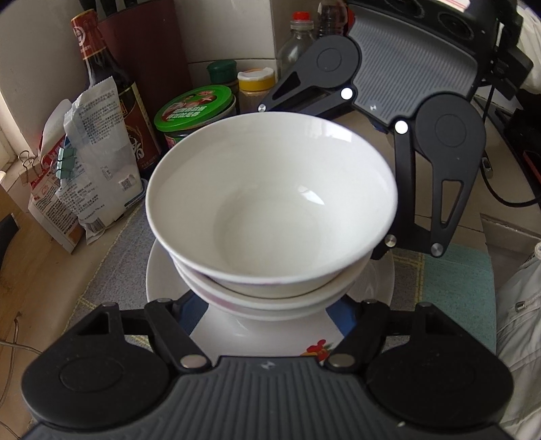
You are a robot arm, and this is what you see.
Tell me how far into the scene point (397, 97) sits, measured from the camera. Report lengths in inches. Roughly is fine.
Approx. 4 in
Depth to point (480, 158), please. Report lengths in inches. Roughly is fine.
Approx. 3 in
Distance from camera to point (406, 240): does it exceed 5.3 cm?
Yep
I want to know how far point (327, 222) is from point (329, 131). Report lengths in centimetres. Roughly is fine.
Approx. 5 cm
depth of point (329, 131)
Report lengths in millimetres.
Approx. 127 mm
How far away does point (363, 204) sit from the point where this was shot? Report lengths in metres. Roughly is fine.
Approx. 0.12 m
